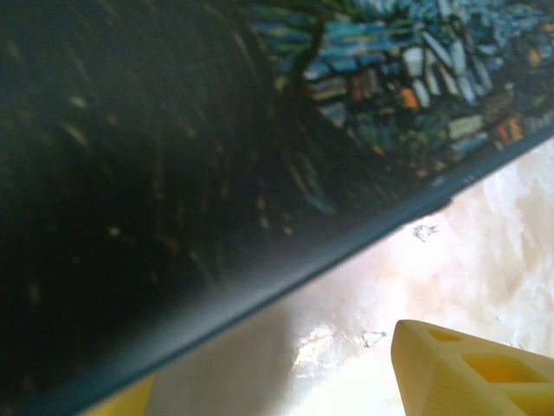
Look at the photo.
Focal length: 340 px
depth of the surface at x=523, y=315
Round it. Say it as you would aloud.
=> Seventeen centimetres
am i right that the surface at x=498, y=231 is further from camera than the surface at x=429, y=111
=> Yes
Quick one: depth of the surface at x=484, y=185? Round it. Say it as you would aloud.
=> Seventeen centimetres
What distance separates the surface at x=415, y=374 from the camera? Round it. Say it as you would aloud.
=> Eight centimetres
